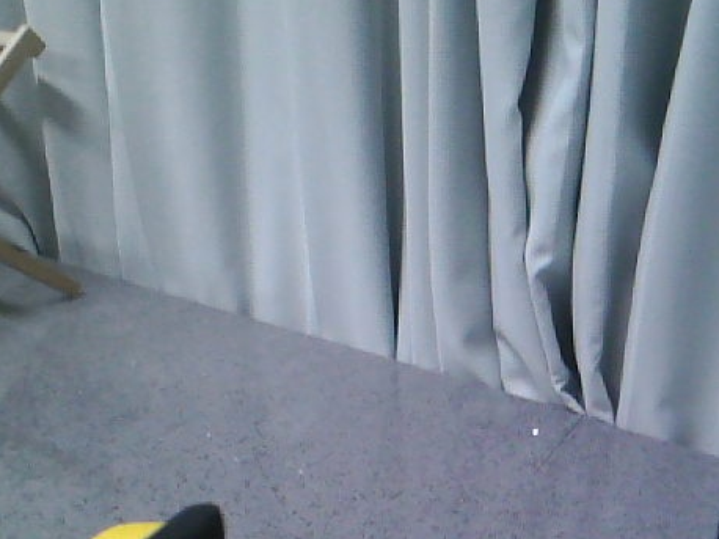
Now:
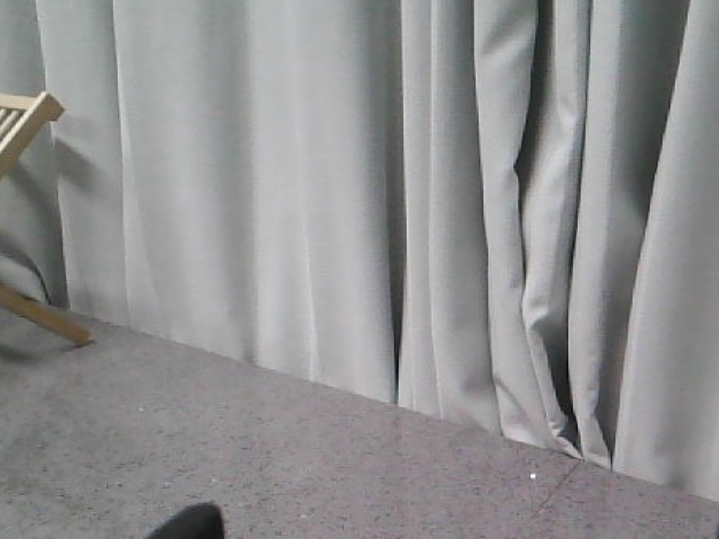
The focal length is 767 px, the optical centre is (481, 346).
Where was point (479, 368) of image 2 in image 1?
[480, 321]
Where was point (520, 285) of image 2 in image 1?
[522, 233]
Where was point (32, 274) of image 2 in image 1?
[20, 223]
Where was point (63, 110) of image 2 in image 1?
[45, 46]
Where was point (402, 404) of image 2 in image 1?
[401, 358]
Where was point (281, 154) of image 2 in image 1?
[274, 96]
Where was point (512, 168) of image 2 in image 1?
[515, 105]
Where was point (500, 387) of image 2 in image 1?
[501, 340]
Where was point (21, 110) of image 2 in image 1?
[0, 46]
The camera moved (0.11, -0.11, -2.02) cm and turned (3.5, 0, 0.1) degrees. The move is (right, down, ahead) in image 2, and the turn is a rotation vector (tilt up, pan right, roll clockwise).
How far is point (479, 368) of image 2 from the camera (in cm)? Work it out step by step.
Same point in image 1: (480, 321)
Lens distortion: small
Without the rotation = (480, 321) rotated by (-3.5, 0, -0.1) degrees = (480, 368)
Shift in x = 480 − 479 = 1 px, too small to triangulate
Estimated depth ≈ 72.6 cm
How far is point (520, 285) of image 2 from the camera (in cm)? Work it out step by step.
Same point in image 1: (522, 233)
Lens distortion: small
Without the rotation = (522, 233) rotated by (-3.5, 0, -0.1) degrees = (522, 280)
Shift in y = 280 − 285 = -5 px, too small to triangulate
Estimated depth ≈ 64.8 cm
